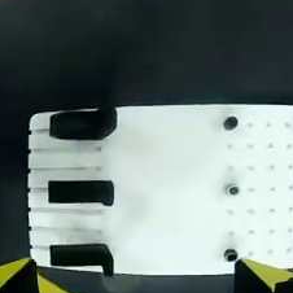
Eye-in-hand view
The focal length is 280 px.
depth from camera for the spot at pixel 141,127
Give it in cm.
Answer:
25.4 cm
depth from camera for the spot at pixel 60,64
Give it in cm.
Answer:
28.1 cm
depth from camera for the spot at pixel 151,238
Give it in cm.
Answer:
24.0 cm
